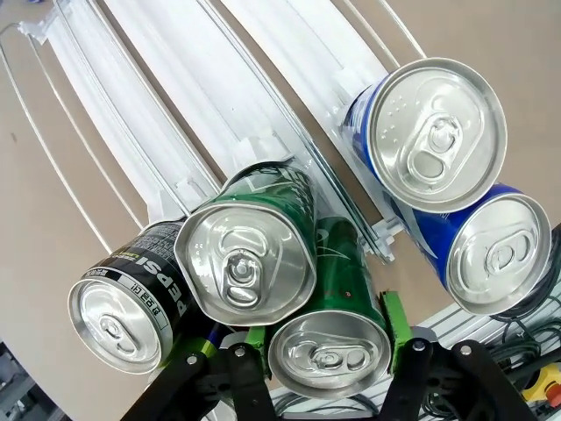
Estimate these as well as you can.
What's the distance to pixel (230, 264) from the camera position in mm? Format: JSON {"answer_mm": 111}
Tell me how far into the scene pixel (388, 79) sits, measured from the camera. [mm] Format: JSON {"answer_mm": 88}
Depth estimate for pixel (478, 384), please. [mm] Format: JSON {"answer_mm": 74}
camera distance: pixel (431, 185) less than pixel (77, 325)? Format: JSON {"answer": true}
